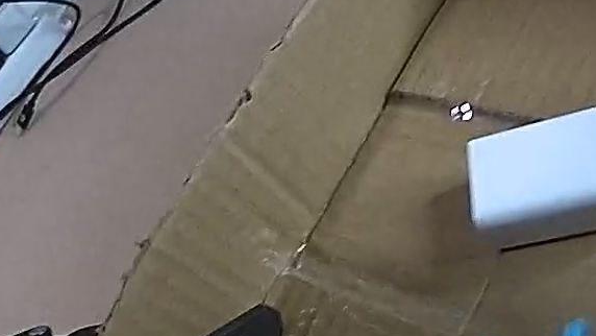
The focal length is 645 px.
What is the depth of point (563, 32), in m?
0.240
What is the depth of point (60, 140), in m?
0.389
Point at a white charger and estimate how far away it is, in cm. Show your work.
Pixel: (546, 180)
Endpoints: (528, 124), (556, 240)
Size in the image = sqrt((556 - 528)^2 + (240 - 124)^2) = 119 px
Real size ≈ 3.8 cm
Distance from the camera = focal length * real size / size in the image = 645 * 3.8 / 119 = 20.6 cm
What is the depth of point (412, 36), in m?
0.270
